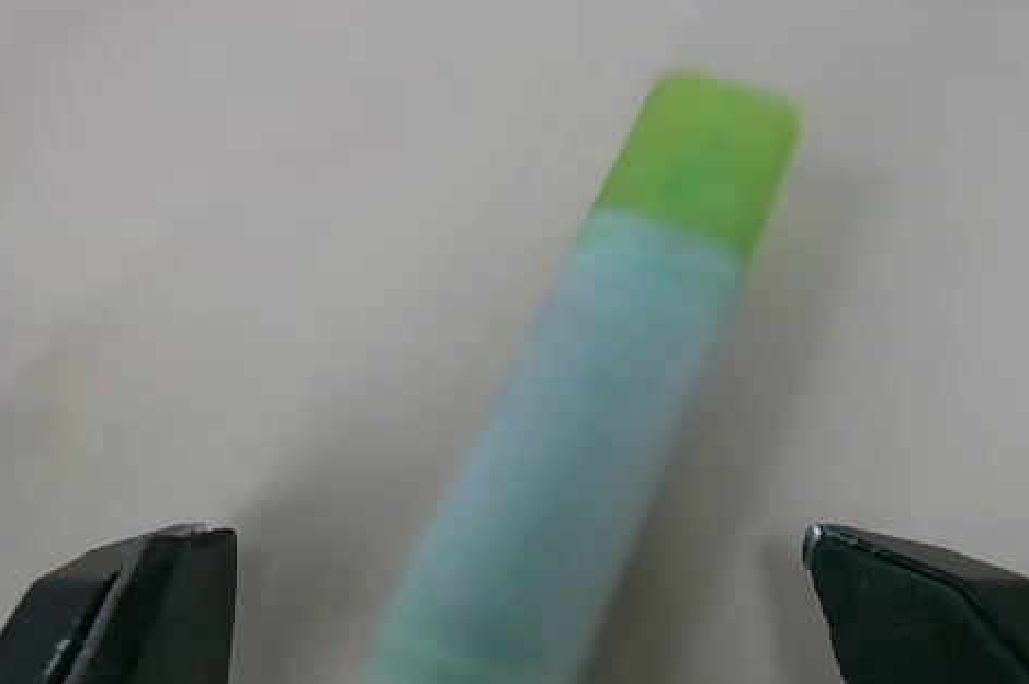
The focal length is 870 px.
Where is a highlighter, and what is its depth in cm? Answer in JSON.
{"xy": [593, 432], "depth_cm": 10.8}
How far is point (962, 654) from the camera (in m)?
0.07
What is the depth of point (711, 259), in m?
0.12
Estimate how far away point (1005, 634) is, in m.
0.07
